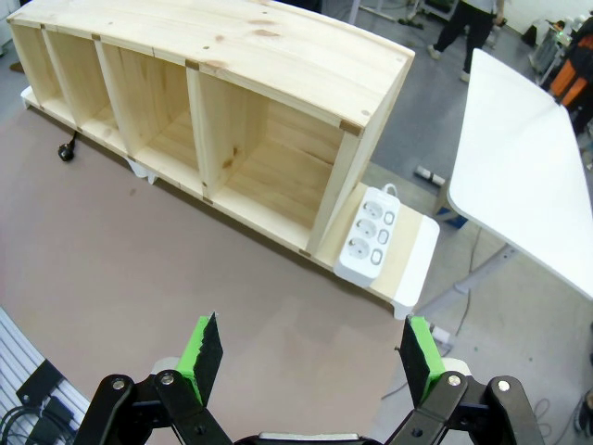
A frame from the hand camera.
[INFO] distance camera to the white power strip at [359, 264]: 20 in
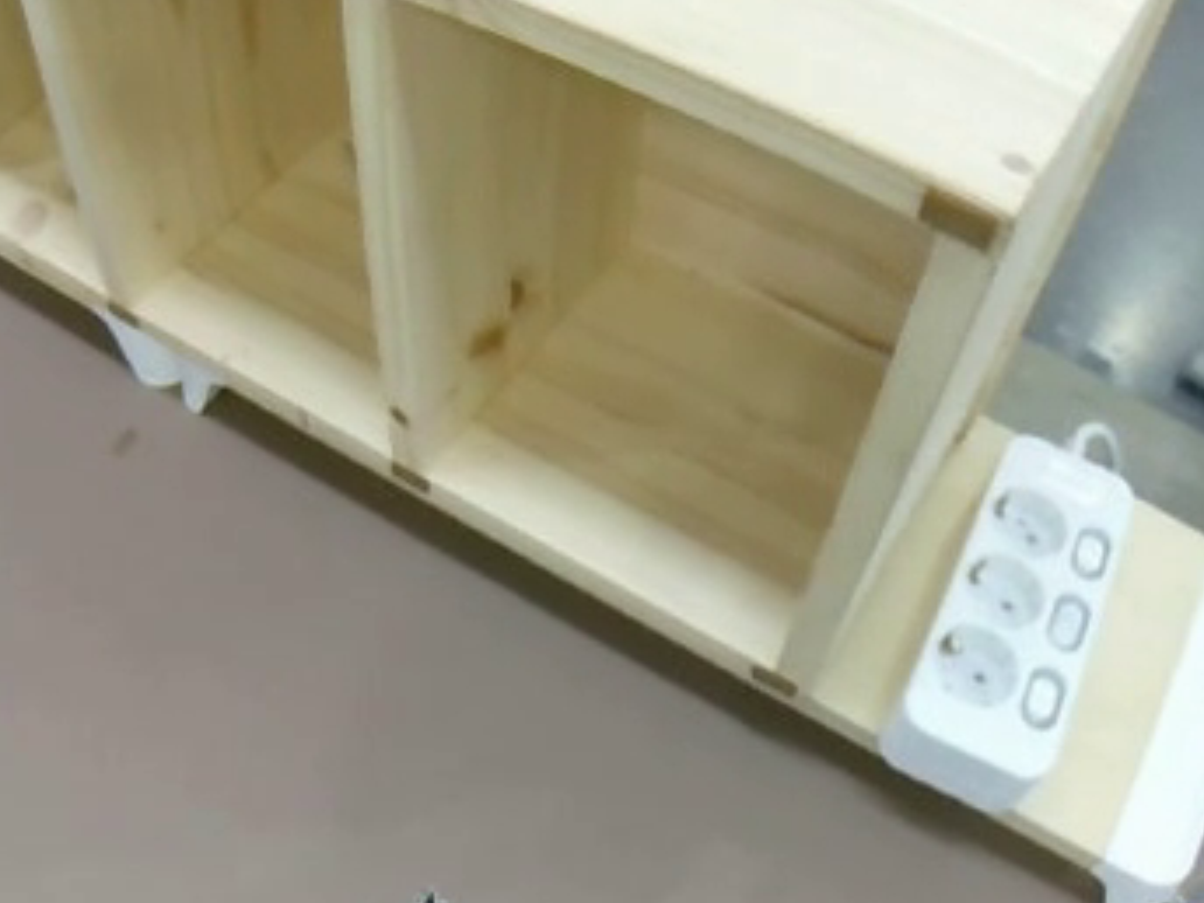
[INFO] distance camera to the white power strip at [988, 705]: 21 in
